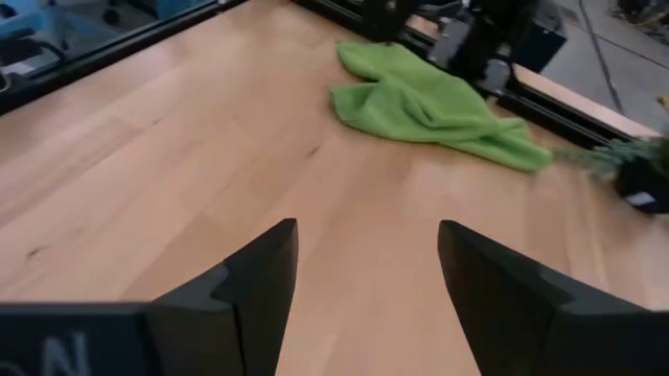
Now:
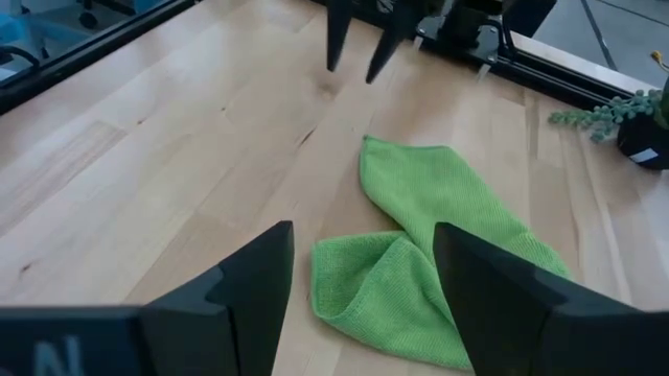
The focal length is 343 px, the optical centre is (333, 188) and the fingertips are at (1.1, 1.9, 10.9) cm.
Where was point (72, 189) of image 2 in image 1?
[85, 181]
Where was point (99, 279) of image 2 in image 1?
[103, 270]
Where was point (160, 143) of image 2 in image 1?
[172, 144]
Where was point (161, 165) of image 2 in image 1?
[171, 165]
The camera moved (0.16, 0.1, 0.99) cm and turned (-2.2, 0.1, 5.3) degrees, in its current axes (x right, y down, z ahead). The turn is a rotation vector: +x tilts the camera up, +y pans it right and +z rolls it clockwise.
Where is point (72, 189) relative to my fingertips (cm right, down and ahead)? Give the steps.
In image 1: (85, 181)
Lens distortion: small
Corrected for the turn = (85, 181) rotated by (2.2, -0.1, -5.3) degrees = (84, 191)
Shift in x = 84 − 72 = 12 px
Pixels from centre = 84 − 333 = -249 px
Depth = (focal length × move right − pixels from centre × move ahead) / shift = (343 × 0.16 − (-249) × 0.99) / 12 = (54.88 − (-246.51)) / 12 = 301.39 / 12 = 25.1 cm
Right of the camera ≈ -19.3 cm
Down from the camera ≈ 0.1 cm
Offset = (right, down, depth) − fingertips = (-19.3, 0.1, 25.1) − (1.1, 1.9, 10.9) = (-20.4, -1.8, 14.2) cm
Between the fingers? no
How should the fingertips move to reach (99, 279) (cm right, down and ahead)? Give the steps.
In image 1: (103, 270)
Lens distortion: small
Corrected for the turn = (103, 270) rotated by (2.2, -0.1, -5.3) degrees = (112, 277)
Shift in x = 112 − 99 = 13 px
Pixels from centre = 112 − 333 = -221 px
Depth = (focal length × move right − pixels from centre × move ahead) / shift = (343 × 0.16 − (-221) × 0.99) / 13 = (54.88 − (-218.79)) / 13 = 273.67 / 13 = 21.1 cm
Right of the camera ≈ -14.6 cm
Down from the camera ≈ 5.7 cm
Offset = (right, down, depth) − fingertips = (-14.6, 5.7, 21.1) − (1.1, 1.9, 10.9) = (-15.7, 3.8, 10.2) cm
Between the fingers? no
